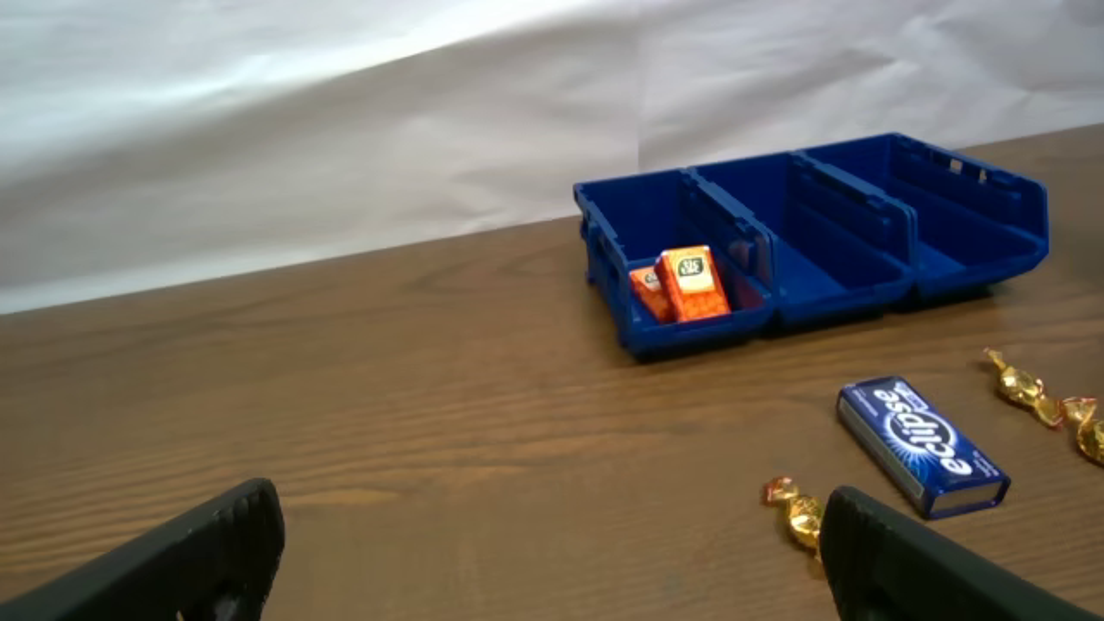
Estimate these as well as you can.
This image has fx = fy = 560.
How wide is the orange box at (683, 266) where the fingers would close on it?
(A) 0.027 m
(B) 0.038 m
B
What's the camera's distance to the orange box at (683, 266)?
(A) 0.397 m
(B) 0.721 m
A
Determine whether the gold candy at (802, 508) or the blue three-compartment tray is closer to the camera.
(A) the blue three-compartment tray
(B) the gold candy
B
